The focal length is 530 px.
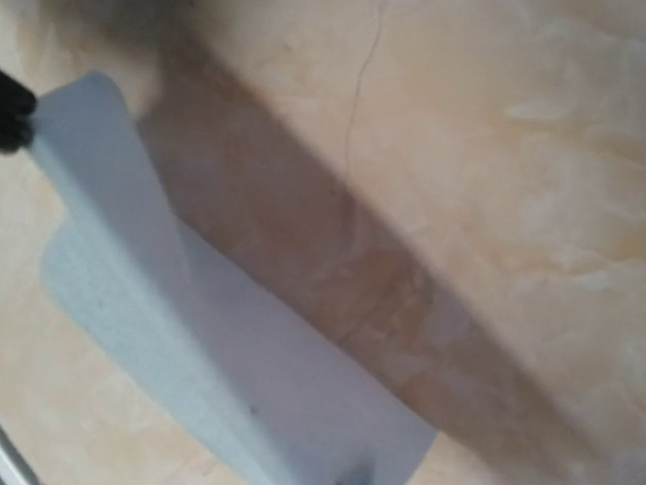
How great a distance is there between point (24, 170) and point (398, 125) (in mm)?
133

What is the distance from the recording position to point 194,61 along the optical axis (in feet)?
0.539

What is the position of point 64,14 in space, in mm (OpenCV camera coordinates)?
(-96, -85, 176)

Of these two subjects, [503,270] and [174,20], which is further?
[174,20]

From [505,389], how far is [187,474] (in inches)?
4.06

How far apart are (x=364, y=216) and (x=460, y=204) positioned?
0.027 meters

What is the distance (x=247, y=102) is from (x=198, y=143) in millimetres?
20

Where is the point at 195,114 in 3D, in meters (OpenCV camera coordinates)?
(-0.040, -0.041, 0.164)

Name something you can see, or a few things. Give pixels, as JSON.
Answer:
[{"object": "cloth", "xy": [196, 337]}]

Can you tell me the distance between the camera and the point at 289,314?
15.5 centimetres

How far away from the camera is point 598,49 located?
5.52 inches

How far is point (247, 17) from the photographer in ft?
0.529

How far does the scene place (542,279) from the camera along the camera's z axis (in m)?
0.142

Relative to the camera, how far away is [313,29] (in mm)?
157

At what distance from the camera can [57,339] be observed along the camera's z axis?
0.172m

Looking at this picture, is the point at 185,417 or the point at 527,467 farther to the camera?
the point at 185,417

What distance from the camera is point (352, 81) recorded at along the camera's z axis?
154 millimetres

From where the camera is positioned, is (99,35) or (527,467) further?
(99,35)
